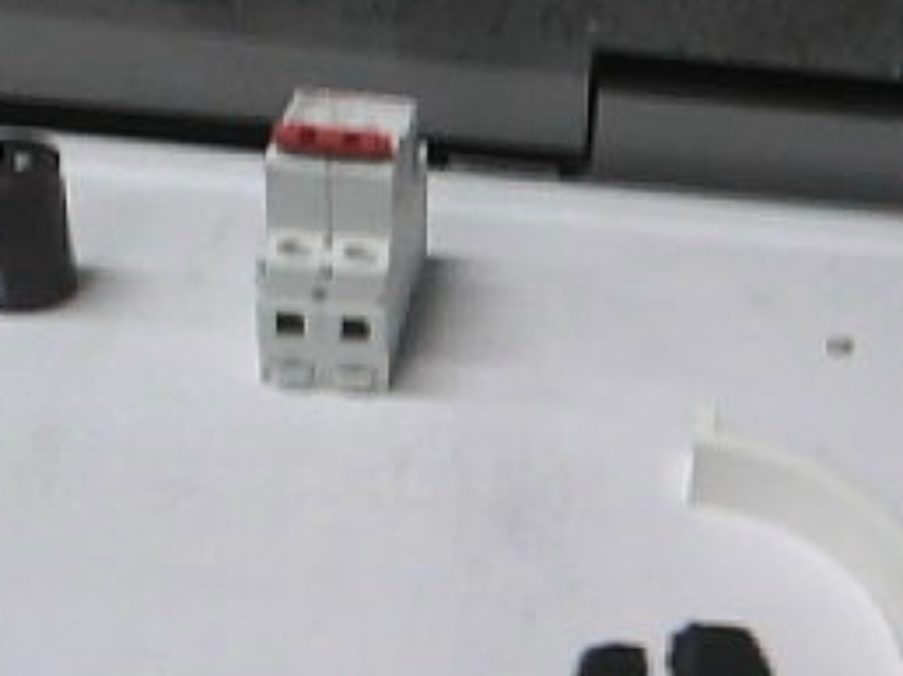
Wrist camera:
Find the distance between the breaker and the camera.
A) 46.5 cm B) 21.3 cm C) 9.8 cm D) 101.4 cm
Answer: A)
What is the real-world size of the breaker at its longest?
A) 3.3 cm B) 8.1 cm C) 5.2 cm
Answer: B)
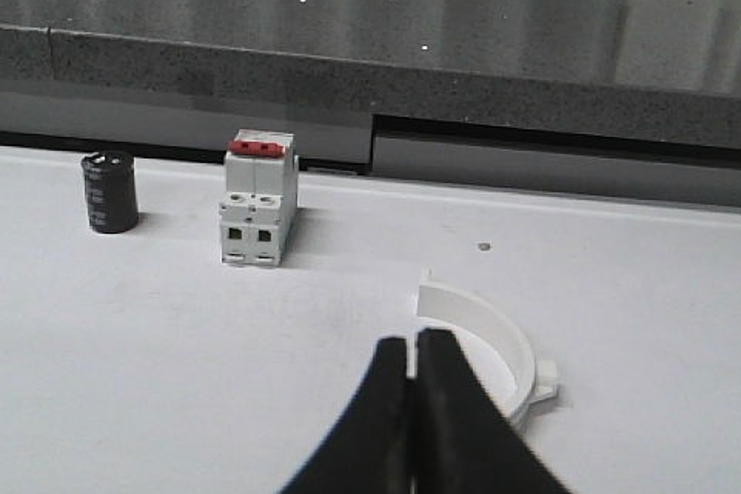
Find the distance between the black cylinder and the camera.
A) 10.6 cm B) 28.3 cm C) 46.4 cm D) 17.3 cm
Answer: C)
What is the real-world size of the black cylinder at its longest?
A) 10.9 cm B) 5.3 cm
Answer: B)
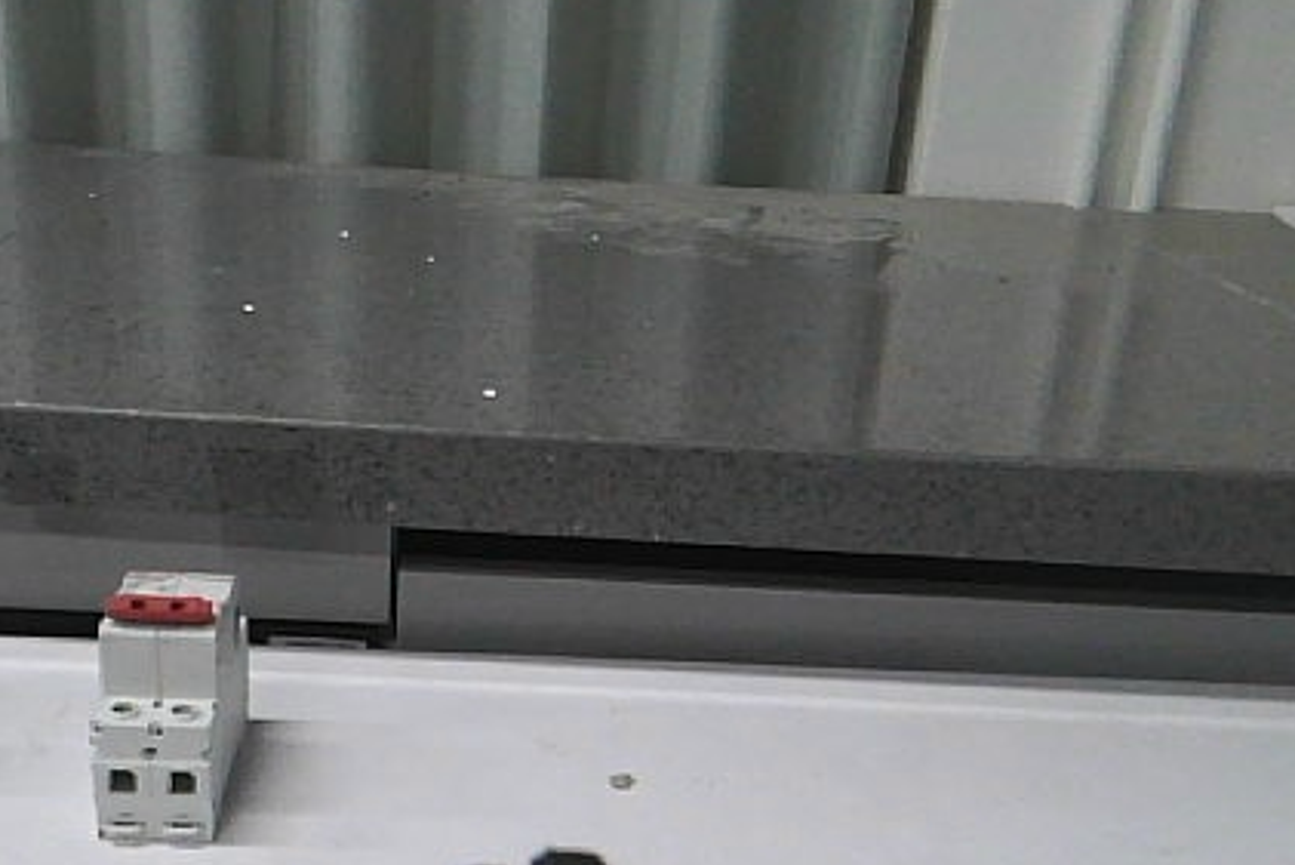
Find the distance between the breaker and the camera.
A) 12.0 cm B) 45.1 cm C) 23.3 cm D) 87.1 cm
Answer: B)
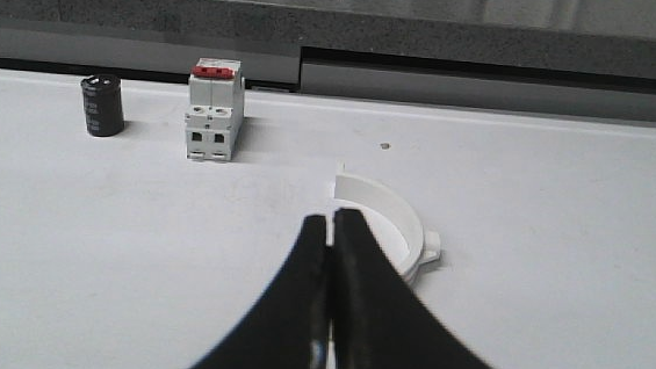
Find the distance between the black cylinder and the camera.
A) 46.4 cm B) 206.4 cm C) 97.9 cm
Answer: A)
